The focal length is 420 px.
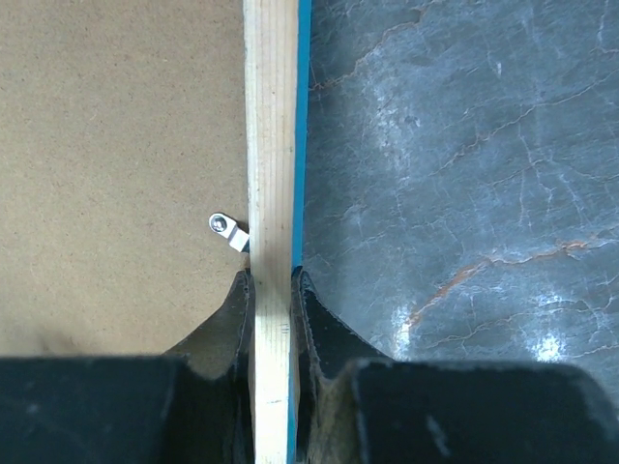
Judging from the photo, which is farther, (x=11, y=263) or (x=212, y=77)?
(x=11, y=263)

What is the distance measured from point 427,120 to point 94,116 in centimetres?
13.5

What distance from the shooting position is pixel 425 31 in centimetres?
16.5

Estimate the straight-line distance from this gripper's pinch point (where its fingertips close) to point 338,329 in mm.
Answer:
60

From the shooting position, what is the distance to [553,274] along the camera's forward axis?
21.4 cm

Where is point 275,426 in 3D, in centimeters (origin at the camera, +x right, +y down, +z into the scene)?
(-1.4, 7.8, 16.7)

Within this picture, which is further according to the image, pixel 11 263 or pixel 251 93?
pixel 11 263

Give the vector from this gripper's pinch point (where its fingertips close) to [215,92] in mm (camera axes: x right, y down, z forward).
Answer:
(-23, -69, 4)

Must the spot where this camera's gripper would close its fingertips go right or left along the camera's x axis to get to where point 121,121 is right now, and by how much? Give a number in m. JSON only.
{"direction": "left", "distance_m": 0.061}

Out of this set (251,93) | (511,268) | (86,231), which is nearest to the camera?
(251,93)

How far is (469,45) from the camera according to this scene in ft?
0.548

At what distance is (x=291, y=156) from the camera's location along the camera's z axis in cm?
12.7

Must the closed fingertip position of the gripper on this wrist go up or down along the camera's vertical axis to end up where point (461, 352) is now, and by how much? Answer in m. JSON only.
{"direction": "down", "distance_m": 0.050}

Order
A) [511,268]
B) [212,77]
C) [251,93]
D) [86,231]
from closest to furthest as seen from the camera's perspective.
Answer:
[251,93] < [212,77] < [86,231] < [511,268]

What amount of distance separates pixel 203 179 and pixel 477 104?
11.7cm

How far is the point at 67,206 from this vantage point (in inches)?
6.81

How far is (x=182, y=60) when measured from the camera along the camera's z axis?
5.90 inches

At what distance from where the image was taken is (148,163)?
0.534 feet

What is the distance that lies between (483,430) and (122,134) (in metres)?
0.163

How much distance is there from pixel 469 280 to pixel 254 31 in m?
0.163

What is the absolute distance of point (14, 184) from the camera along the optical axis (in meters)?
0.170

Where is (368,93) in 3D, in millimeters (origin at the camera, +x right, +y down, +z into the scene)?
(24, -58, 176)

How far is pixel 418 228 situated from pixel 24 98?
0.177 metres

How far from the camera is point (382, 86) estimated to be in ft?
0.573

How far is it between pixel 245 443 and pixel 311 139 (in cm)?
13.2

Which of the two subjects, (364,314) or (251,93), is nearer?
(251,93)

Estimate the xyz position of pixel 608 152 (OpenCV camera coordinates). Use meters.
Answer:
(0.127, -0.034, 0.185)
